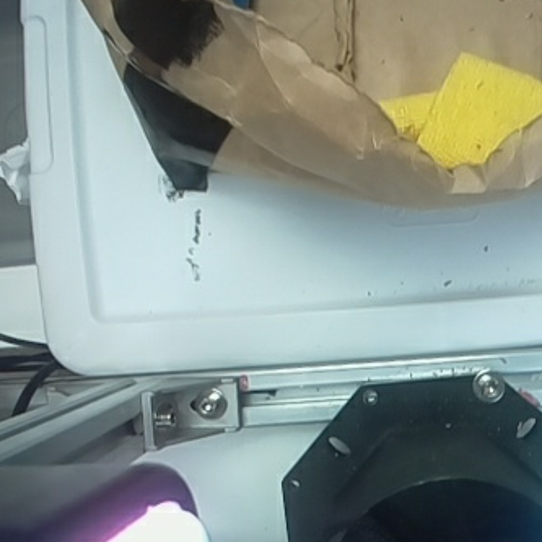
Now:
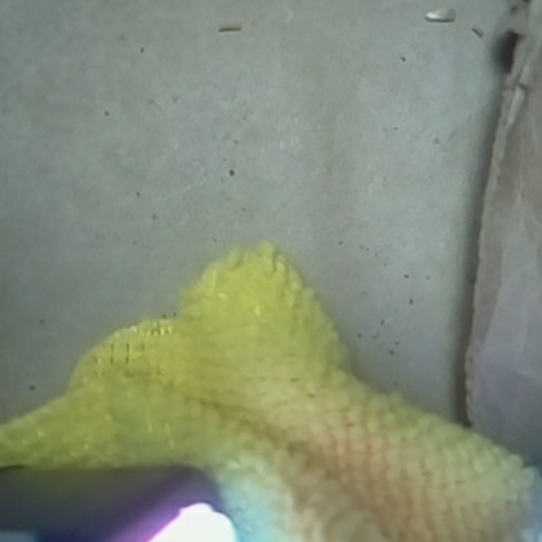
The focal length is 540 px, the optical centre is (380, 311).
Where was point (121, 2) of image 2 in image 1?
[443, 27]
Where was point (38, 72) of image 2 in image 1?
[426, 48]
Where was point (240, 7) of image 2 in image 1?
[473, 23]
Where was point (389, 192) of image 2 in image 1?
[518, 67]
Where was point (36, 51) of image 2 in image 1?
[425, 42]
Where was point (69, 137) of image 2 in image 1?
[435, 63]
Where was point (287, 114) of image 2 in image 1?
[489, 50]
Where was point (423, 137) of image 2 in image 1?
[527, 50]
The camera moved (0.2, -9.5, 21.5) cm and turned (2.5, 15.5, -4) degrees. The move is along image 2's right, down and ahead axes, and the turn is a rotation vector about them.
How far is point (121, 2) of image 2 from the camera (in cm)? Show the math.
In image 1: (443, 27)
Lens distortion: too large to triangulate
Depth ≈ 7.0 cm
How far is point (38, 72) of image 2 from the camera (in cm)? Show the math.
In image 1: (426, 48)
Lens distortion: too large to triangulate
Depth ≈ 6.7 cm
